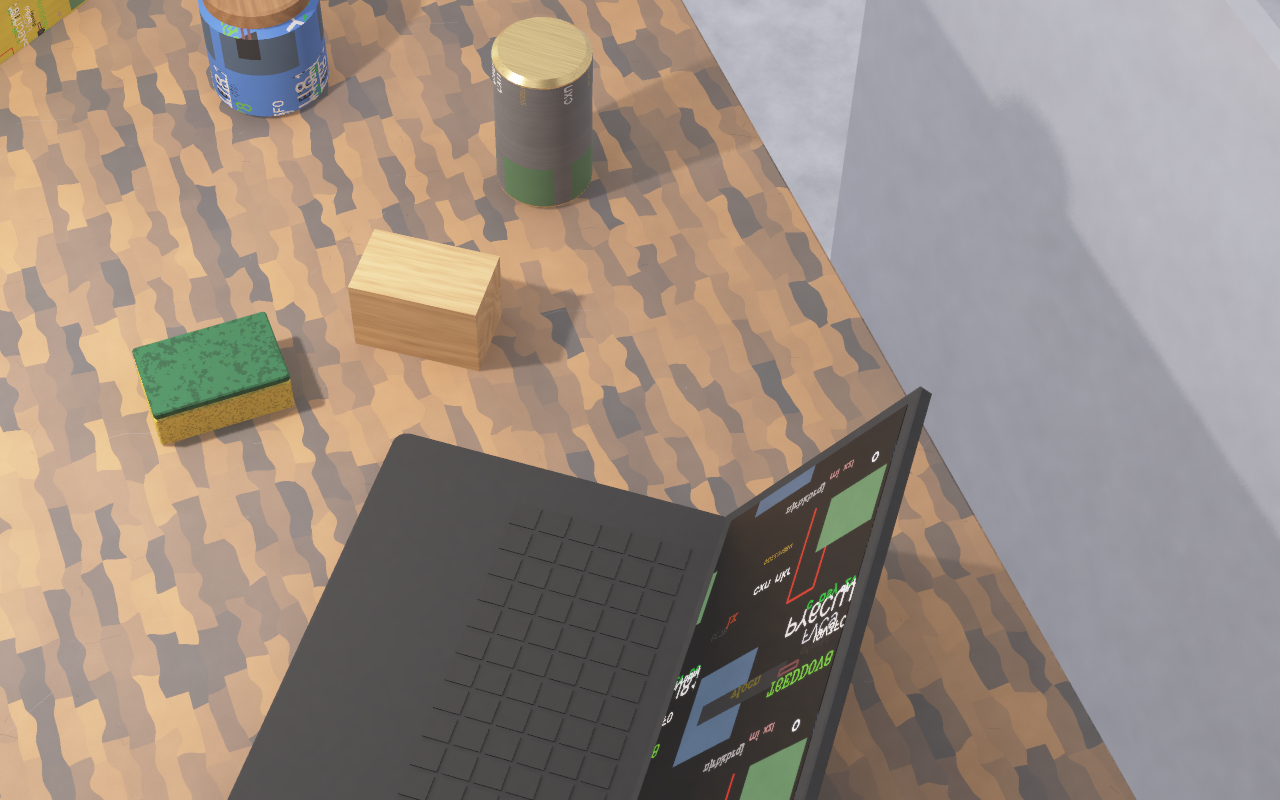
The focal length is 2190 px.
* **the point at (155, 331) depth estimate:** 1.4 m.
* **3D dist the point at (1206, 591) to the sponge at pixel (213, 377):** 0.8 m.
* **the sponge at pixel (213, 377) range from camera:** 1.4 m.
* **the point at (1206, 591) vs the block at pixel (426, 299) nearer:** The block at pixel (426, 299).
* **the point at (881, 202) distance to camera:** 2.2 m.
